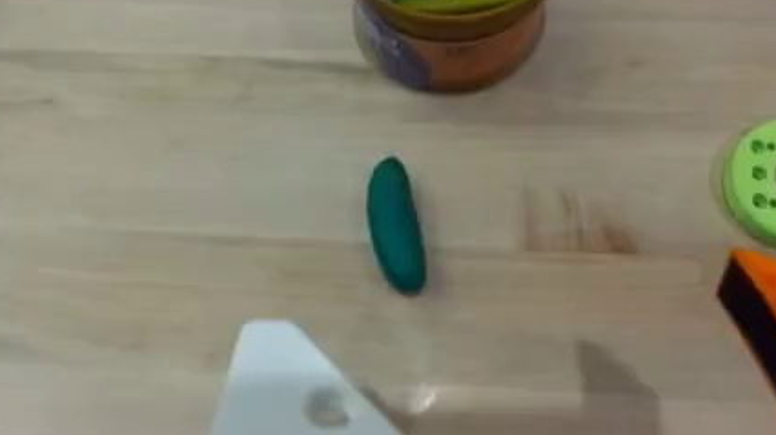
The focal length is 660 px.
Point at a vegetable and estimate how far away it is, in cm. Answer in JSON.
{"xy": [396, 226], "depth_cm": 41.1}
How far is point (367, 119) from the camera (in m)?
0.47
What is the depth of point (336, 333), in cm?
42.5
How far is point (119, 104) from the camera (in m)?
0.47
